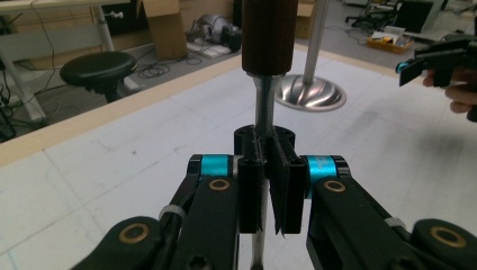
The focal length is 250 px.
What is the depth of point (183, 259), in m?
0.046
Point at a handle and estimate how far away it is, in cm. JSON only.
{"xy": [269, 15], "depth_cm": 8.0}
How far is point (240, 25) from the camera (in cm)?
314.9
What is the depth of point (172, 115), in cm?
39.8
